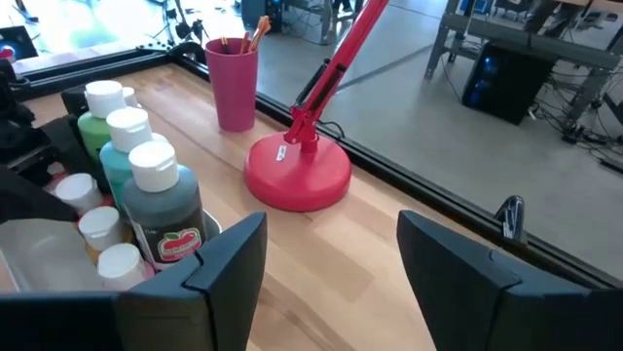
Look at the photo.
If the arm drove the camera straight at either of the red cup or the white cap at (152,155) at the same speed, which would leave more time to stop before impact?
the red cup

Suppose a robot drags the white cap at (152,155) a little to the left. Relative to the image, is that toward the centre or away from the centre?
away from the centre

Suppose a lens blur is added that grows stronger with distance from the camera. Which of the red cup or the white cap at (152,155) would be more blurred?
the red cup

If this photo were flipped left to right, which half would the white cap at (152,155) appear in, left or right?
right

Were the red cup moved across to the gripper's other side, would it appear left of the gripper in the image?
no

